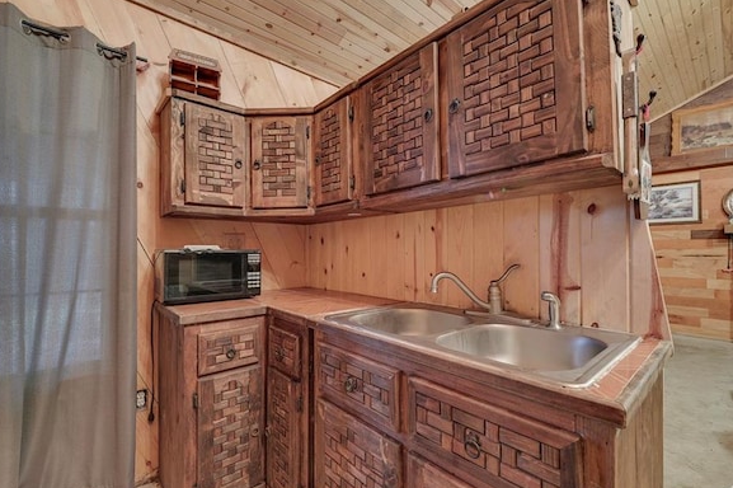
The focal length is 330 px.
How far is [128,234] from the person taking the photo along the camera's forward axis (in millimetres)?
1630

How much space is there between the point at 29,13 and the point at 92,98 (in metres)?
0.42

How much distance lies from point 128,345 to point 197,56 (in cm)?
155

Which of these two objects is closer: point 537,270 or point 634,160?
point 634,160

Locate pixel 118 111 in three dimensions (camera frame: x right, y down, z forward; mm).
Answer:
(-1254, -671, 1659)

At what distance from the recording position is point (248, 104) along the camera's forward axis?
7.12 feet

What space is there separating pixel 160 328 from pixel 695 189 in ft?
19.2

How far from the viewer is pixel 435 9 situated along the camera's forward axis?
175 centimetres

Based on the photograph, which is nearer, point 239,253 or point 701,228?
point 239,253

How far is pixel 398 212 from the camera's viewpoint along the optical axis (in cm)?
182

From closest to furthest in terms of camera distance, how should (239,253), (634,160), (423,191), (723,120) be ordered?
(634,160) → (423,191) → (239,253) → (723,120)

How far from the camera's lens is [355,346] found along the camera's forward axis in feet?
3.73

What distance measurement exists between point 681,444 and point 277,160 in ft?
10.2

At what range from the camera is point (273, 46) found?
2.12 meters

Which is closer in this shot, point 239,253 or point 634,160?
point 634,160

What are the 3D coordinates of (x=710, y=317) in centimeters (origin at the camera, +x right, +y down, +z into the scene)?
(417, 89, 395)

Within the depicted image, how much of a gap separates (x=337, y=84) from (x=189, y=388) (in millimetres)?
2330

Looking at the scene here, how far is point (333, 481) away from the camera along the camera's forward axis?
121 centimetres

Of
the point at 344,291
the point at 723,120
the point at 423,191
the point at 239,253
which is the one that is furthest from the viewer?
the point at 723,120

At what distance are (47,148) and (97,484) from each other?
5.20 ft

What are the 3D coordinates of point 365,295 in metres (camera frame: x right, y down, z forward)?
(-0.01, 0.32, 2.02)

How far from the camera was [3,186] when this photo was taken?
137 cm

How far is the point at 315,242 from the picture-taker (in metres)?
2.44
